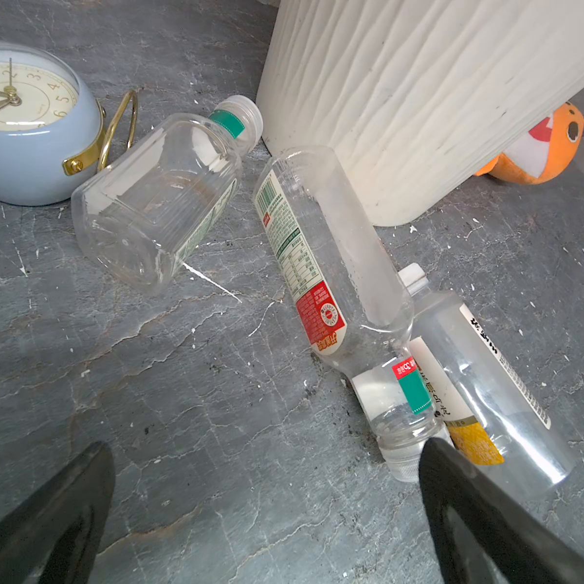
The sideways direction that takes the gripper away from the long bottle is right.
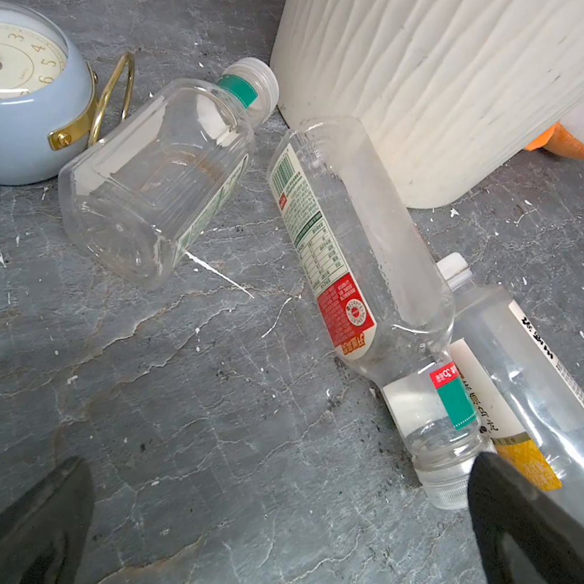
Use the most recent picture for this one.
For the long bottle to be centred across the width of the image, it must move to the left.
